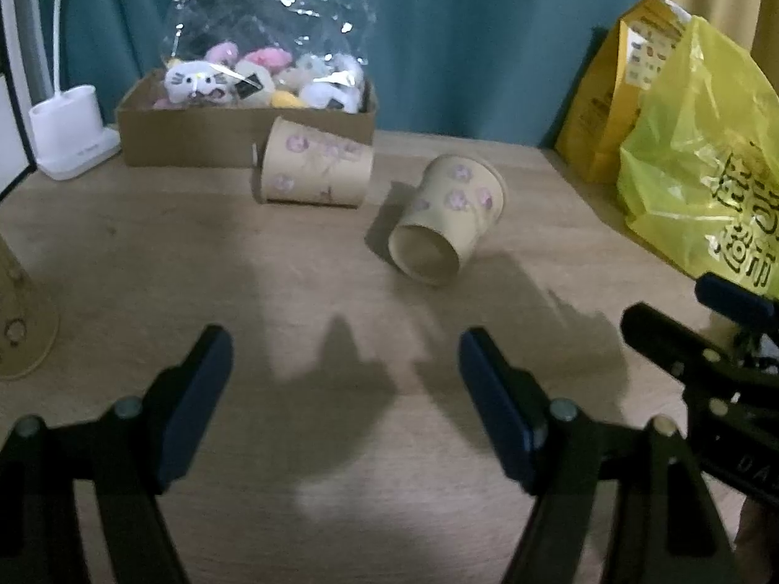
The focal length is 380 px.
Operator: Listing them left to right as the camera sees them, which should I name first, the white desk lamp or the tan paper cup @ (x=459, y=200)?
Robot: The white desk lamp.
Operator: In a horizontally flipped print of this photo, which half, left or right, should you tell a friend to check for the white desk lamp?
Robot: Right.
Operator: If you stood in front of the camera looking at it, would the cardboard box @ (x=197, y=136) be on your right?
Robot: Yes.
